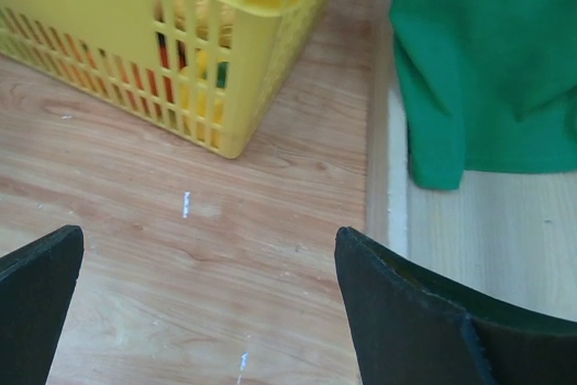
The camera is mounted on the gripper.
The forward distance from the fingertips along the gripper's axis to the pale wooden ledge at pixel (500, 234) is 13 centimetres.
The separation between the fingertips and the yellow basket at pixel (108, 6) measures 19 centimetres.
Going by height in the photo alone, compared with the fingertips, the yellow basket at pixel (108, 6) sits higher.
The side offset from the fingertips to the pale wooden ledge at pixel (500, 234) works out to 26 centimetres right.
